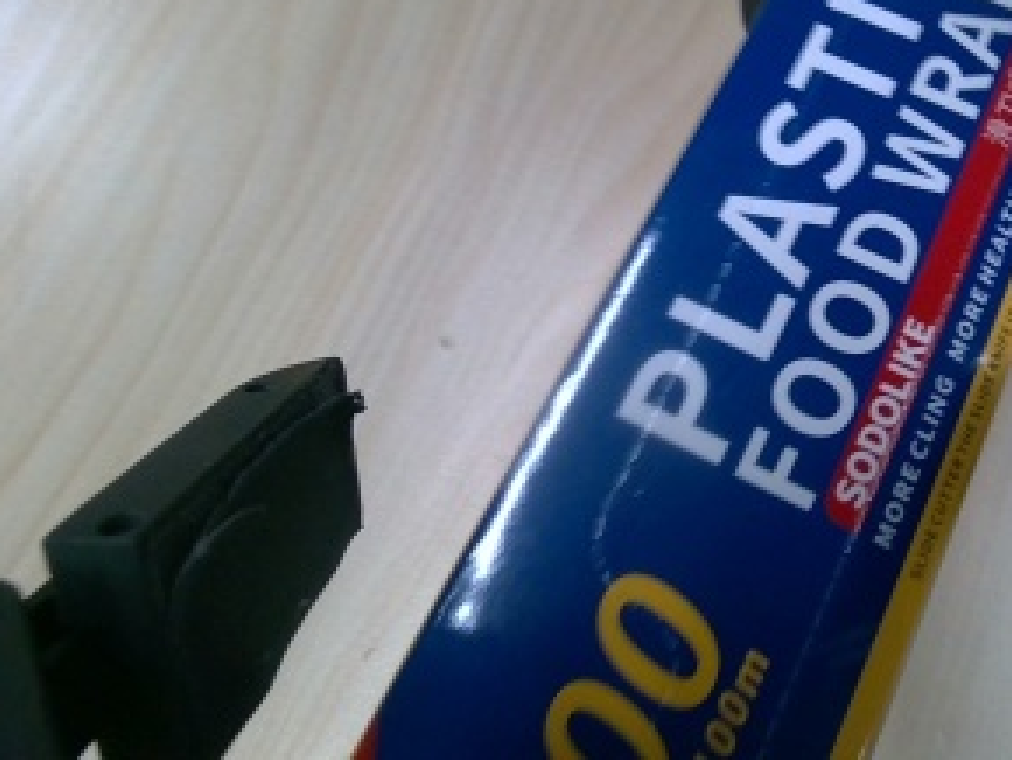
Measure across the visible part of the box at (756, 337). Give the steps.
Real size: about 5.1 cm
Endpoints: (623, 266), (978, 456)
Size in the image = sqrt((978 - 623)^2 + (456 - 266)^2) = 403 px
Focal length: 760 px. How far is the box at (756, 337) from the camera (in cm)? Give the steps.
Distance = focal length * real size / size in the image = 760 * 5.1 / 403 = 9.6 cm
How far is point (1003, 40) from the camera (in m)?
0.109
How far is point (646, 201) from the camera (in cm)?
22.1
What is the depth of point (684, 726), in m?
0.086
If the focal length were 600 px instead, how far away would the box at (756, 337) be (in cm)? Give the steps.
Distance = focal length * real size / size in the image = 600 * 5.1 / 403 = 7.6 cm
